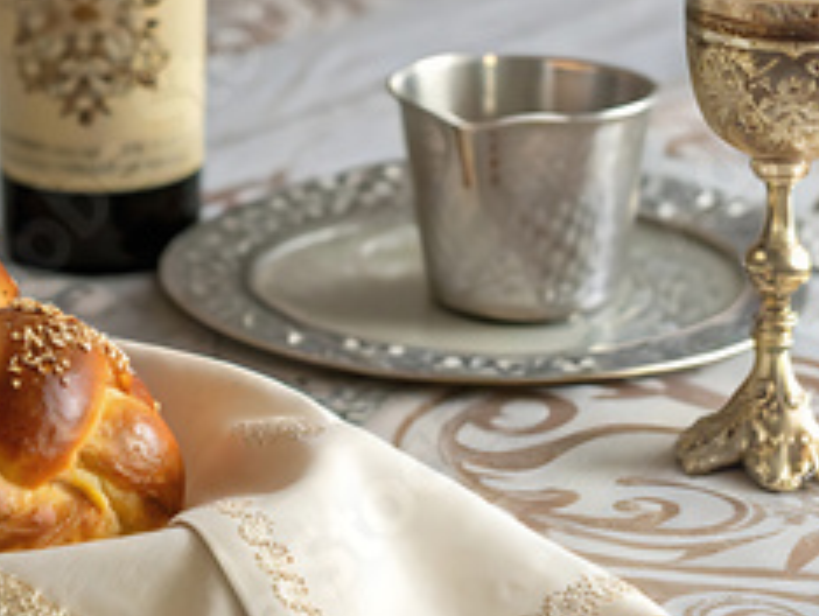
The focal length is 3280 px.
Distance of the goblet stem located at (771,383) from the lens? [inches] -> Roughly 38.4in.
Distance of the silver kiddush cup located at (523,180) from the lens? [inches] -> Roughly 41.2in.
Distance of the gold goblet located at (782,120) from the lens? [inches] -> Roughly 37.1in.
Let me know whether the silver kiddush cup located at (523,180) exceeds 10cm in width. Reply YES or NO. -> NO.
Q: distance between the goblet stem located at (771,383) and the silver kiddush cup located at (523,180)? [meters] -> Roughly 0.114m.
